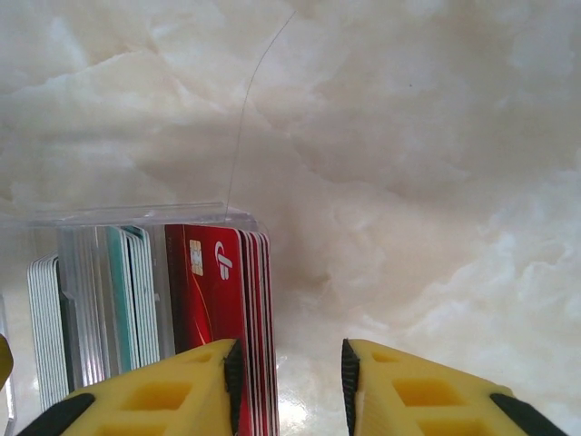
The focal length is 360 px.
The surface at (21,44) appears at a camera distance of 0.16 metres.
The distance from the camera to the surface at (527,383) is 0.17 metres.
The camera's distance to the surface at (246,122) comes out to 0.16 metres.
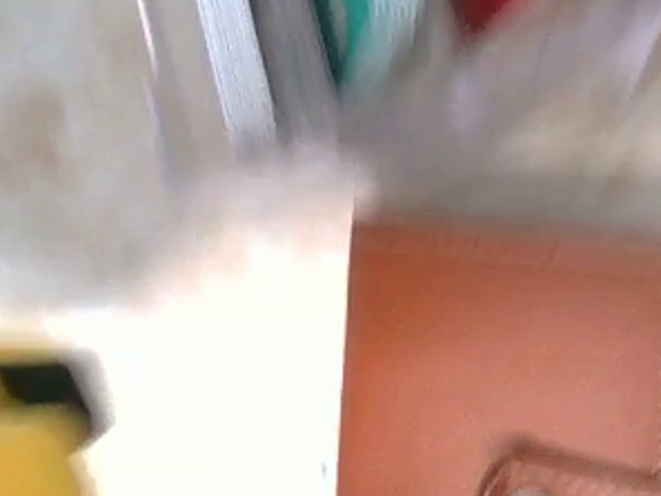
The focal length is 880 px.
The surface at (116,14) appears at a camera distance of 0.23 metres.
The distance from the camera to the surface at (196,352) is 0.23 metres.
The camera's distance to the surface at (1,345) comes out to 0.16 metres.
